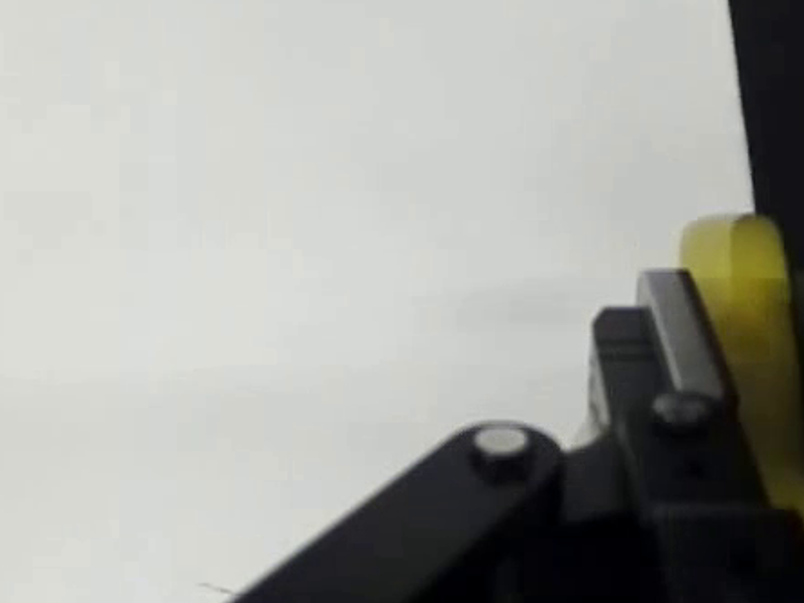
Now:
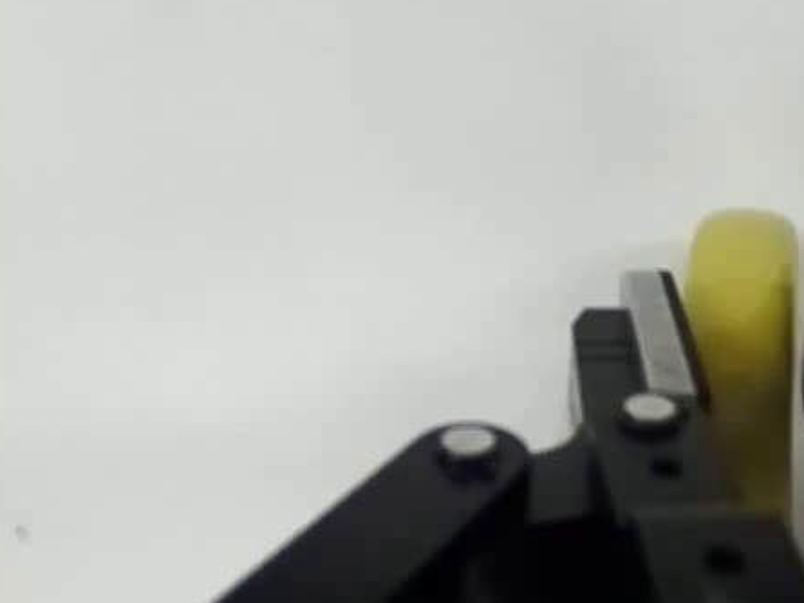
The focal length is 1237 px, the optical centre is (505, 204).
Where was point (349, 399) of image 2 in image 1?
[205, 218]
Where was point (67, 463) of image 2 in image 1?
out of view
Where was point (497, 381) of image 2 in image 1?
[332, 202]
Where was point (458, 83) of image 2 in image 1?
out of view
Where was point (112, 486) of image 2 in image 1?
out of view
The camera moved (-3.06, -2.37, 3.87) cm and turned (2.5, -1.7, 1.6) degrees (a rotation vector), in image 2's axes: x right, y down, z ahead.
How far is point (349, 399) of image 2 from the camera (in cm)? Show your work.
Match in image 1: (205, 218)
Lens distortion: small
With the camera's turn undone = (205, 218) rotated by (-2.5, 1.7, -1.6) degrees = (244, 280)
Parallax in y = 280 - 399 = -119 px
Pixels from centre = 280 - 204 = 76 px
Depth = (focal length · move down - pixels from centre · move ahead) / parallax = (1237 · (-2.37) - 76 · 3.87) / (-119) = (-2931.69 - 294.12) / (-119) = -3225.81 / (-119) = 27.1 cm
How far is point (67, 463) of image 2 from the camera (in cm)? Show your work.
Match in image 1: out of view, so can't triangulate
Depth ≈ 29.4 cm
